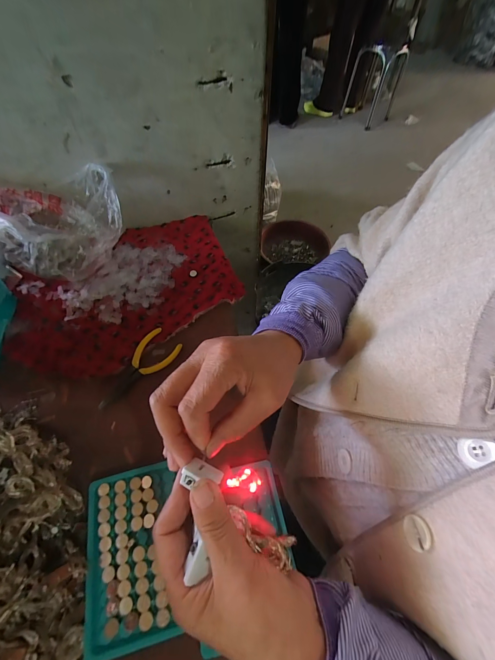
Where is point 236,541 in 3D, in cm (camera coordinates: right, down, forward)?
(-0.7, 13.7, 17.7)

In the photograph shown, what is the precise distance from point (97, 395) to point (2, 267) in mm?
273

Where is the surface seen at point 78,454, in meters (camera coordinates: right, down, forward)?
(-0.195, 0.143, 0.315)

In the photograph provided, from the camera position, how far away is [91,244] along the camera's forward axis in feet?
1.423

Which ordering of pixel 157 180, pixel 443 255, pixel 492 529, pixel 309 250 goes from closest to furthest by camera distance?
pixel 492 529 < pixel 443 255 < pixel 157 180 < pixel 309 250

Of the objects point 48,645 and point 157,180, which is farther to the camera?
point 157,180

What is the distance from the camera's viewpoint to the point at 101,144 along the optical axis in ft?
1.283

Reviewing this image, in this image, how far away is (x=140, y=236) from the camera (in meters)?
0.494

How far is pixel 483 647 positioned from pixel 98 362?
418mm

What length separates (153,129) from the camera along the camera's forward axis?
15.45 inches

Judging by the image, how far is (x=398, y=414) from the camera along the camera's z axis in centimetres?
22.5

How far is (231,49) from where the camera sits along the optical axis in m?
0.351

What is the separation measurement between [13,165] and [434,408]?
58.4 cm

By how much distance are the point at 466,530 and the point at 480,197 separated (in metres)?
0.218

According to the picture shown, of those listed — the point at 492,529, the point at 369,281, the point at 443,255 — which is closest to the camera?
the point at 492,529

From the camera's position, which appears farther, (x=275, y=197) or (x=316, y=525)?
(x=275, y=197)

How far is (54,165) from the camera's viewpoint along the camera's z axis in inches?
15.80

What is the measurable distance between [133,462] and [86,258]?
32.6 centimetres

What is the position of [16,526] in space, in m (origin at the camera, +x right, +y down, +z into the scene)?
(-0.205, 0.174, 0.243)

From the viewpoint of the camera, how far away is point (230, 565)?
169 mm

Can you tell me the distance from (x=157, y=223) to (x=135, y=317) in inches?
8.35

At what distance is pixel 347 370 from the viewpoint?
27.7cm
